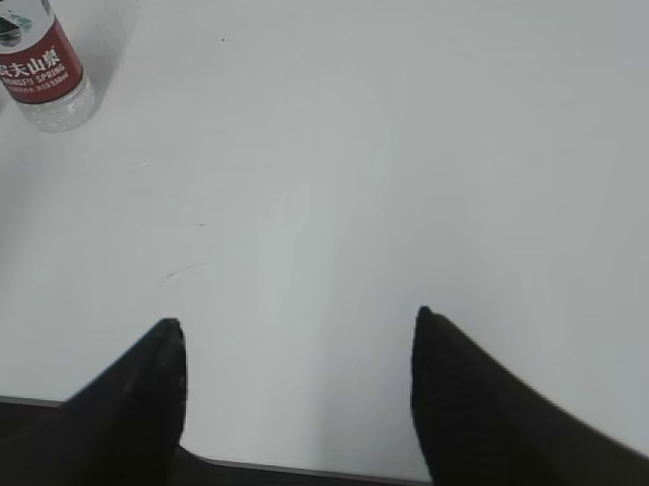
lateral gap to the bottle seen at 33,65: left: 19 cm
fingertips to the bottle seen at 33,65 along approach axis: 33 cm
